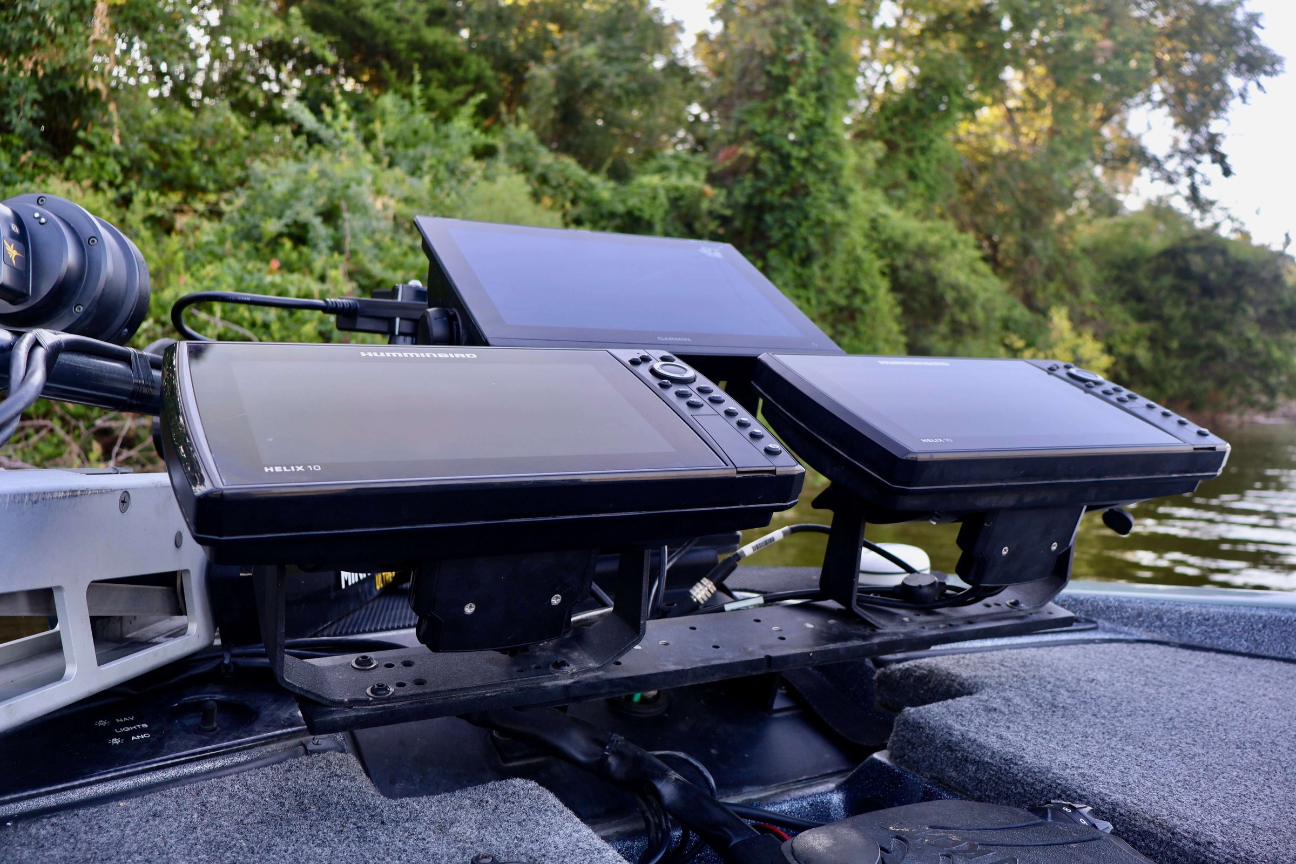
What's your best estimate of how long the black mounting bracket @ 451,666 is (meters)? No need to be exact. Just the number.
0.20
I'm curious how long the humminbird fish finder @ 463,466 is. Give it in meters. No need to be exact. Just the number.
0.30
Now find how far the humminbird fish finder @ 463,466 is from the black mounting bracket @ 451,666. Give it in meters. No need to be exact. Just the number.
0.16
Compute the real length of the black display screen @ 429,413. Give it in meters. No need to be exact. Just the number.
0.26
For the humminbird fish finder @ 463,466 and the metal mounting plate, whose distance to the camera is larger?
metal mounting plate
